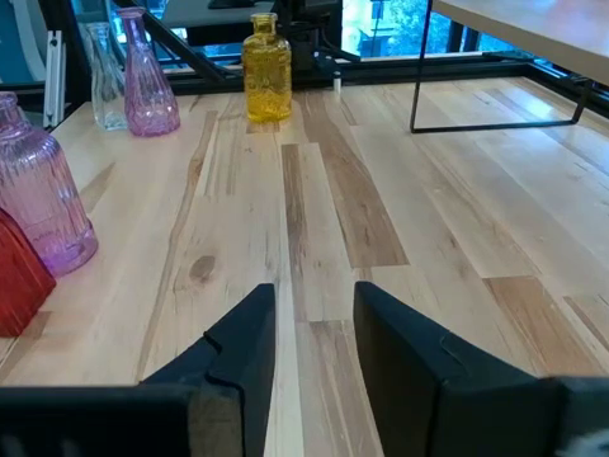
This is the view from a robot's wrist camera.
(1) Is the ribbed pink vase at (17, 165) inside a full-height crop that spans from the image's right edge to the gripper?
Solution: no
(2) Would tapping the ribbed pink vase from the left move it closer to the middle of the image?
Solution: yes
